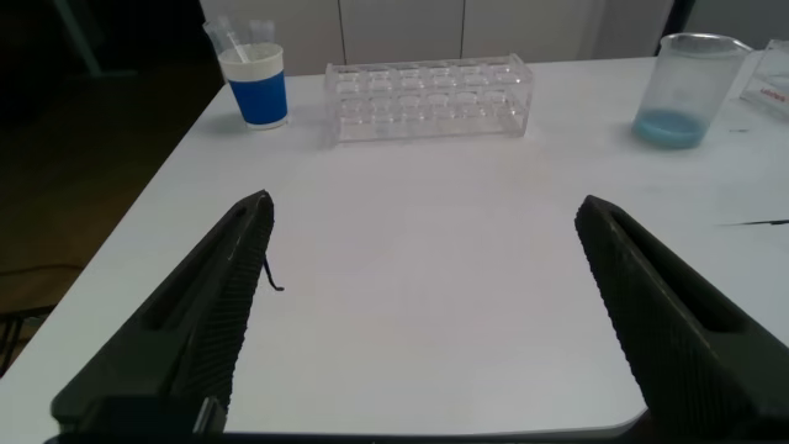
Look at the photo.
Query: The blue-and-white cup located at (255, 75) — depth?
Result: about 0.474 m
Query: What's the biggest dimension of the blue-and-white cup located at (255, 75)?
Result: about 0.103 m
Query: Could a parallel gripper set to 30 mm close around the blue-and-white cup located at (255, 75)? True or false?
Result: false
